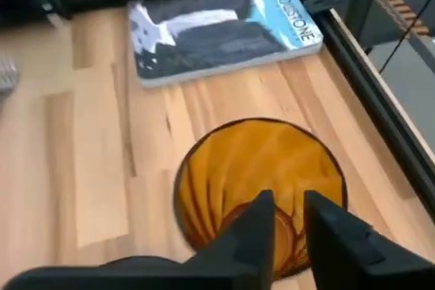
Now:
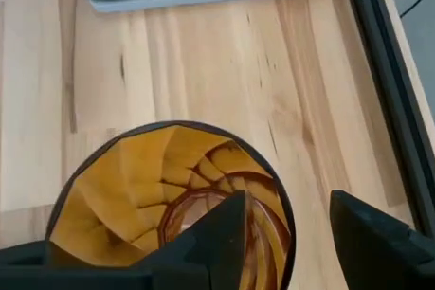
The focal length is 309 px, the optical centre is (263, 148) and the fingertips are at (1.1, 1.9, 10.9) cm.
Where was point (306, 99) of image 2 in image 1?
[316, 129]
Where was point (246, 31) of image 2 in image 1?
[260, 88]
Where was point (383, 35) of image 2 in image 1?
[367, 80]
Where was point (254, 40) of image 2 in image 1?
[267, 93]
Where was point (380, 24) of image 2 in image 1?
[363, 73]
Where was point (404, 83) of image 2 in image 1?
[392, 109]
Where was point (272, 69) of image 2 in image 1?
[285, 112]
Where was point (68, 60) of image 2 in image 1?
[125, 127]
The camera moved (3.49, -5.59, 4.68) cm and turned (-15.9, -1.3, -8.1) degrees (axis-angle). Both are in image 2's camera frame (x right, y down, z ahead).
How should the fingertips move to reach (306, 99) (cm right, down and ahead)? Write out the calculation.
Match in image 1: (316, 129)
Lens distortion: small
Without the rotation = (316, 129) rotated by (15.9, 1.3, 8.1) degrees = (335, 48)
Disparity in y = 48 - 99 = -51 px
Pixels from centre = 48 - 148 = -100 px
Depth = (focal length * move down - pixels from centre * move ahead) / disparity = (309 * (-5.59) - (-100) * 4.68) / (-51) = (-1727.31 - (-468)) / (-51) = -1259.31 / (-51) = 24.7 cm
Right of the camera = (x - centre x) * depth / focal length = (306 - 263) * 24.7 / 309 = 3.4 cm
Down from the camera = (y - centre y) * depth / focal length = (99 - 148) * 24.7 / 309 = -3.9 cm
From the fingertips = (right, down, depth) - fingertips = (3.4, -3.9, 24.7) - (1.1, 1.9, 10.9) = (2.3, -5.8, 13.8) cm
Would closing now pinch that exact spot? no
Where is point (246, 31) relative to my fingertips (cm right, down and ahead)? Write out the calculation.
Match in image 1: (260, 88)
Lens distortion: small
Without the rotation = (260, 88) rotated by (15.9, 1.3, 8.1) degrees = (283, -8)
Disparity in y = -8 - 31 = -39 px
Pixels from centre = -8 - 148 = -156 px
Depth = (focal length * move down - pixels from centre * move ahead) / disparity = (309 * (-5.59) - (-156) * 4.68) / (-39) = (-1727.31 - (-730.08)) / (-39) = -997.23 / (-39) = 25.6 cm
Right of the camera = (x - centre x) * depth / focal length = (246 - 263) * 25.6 / 309 = -1.4 cm
Down from the camera = (y - centre y) * depth / focal length = (31 - 148) * 25.6 / 309 = -9.7 cm
From the fingertips = (right, down, depth) - fingertips = (-1.4, -9.7, 25.6) - (1.1, 1.9, 10.9) = (-2.5, -11.6, 14.7) cm
Would closing now pinch that exact spot? no
